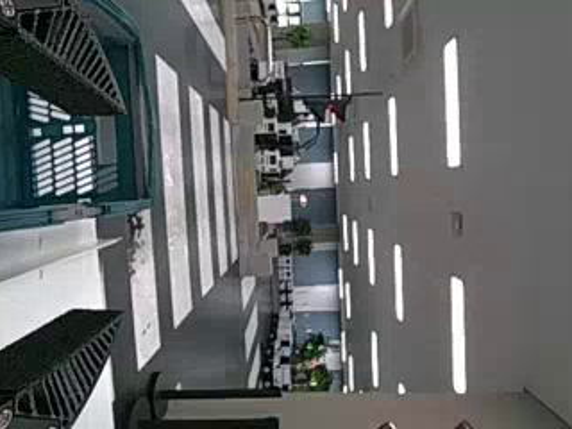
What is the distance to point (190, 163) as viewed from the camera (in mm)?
3871

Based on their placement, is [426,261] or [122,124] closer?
[122,124]

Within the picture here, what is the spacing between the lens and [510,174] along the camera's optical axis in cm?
307.4

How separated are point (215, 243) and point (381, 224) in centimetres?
391.9

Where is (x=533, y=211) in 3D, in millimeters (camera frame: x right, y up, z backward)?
(1722, 20, -2808)

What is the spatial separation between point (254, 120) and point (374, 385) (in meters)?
6.199

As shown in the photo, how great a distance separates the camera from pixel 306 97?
643.2cm

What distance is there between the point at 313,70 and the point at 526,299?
11.086 meters

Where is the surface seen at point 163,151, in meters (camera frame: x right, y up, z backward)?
(-0.998, 0.517, -3.083)

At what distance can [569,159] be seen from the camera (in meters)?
2.429

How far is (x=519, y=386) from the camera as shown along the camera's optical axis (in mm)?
3068

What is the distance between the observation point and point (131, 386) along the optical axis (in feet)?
7.603

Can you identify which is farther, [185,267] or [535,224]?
[185,267]

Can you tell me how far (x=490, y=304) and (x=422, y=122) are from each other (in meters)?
2.488

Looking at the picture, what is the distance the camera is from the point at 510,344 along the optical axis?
317.8 centimetres

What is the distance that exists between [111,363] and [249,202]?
214.04 inches

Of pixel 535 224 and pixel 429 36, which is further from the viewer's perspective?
pixel 429 36

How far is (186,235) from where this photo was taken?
142.53 inches

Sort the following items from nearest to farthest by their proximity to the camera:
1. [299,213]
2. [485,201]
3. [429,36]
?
[485,201], [429,36], [299,213]

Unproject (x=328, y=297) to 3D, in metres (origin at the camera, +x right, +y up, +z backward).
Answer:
(1.396, -2.832, -13.359)

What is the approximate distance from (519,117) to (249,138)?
5.540 m

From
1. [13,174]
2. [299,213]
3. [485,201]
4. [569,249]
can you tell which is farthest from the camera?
[299,213]

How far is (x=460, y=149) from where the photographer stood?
13.016 feet
